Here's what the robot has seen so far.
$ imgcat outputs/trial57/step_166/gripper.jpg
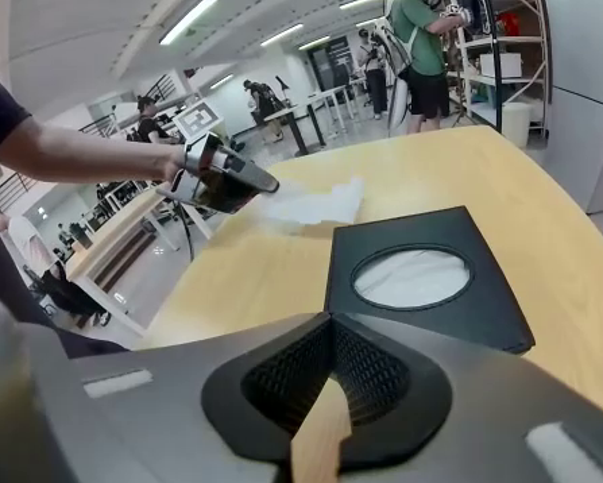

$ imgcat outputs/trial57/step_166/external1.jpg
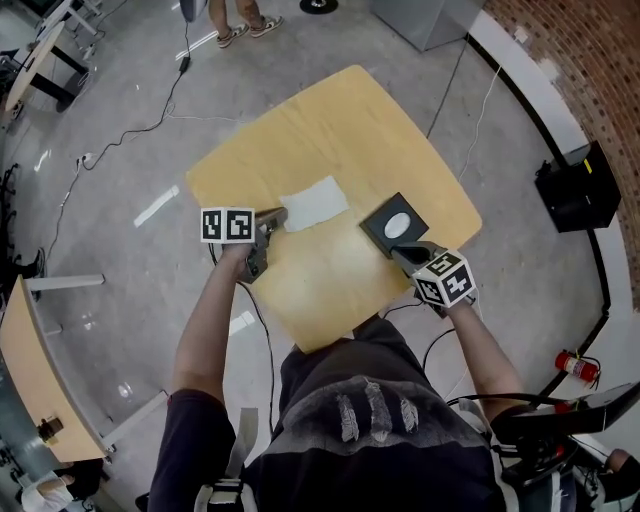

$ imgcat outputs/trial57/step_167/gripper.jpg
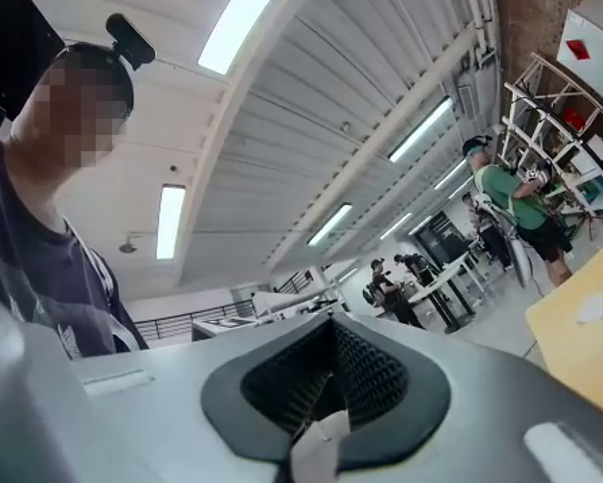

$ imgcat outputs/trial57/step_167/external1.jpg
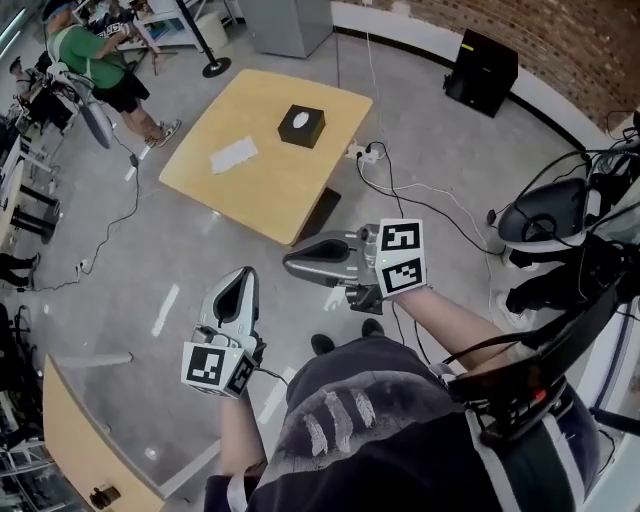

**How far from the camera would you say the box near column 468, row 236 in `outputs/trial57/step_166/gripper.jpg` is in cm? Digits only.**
15.9

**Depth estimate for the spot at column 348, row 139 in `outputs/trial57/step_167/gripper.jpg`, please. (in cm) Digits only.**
247.1

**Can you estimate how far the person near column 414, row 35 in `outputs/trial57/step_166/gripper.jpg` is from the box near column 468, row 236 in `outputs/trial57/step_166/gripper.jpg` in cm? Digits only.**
153.3

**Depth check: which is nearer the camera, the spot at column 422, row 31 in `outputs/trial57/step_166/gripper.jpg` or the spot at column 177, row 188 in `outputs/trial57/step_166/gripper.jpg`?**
spot at column 177, row 188 in `outputs/trial57/step_166/gripper.jpg`

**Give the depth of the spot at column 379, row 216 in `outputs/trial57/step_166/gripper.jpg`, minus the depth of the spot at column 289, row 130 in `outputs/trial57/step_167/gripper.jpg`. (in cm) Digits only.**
-175.2

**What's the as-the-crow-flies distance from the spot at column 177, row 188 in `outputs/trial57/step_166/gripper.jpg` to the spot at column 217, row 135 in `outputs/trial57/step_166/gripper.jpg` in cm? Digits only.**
9.8

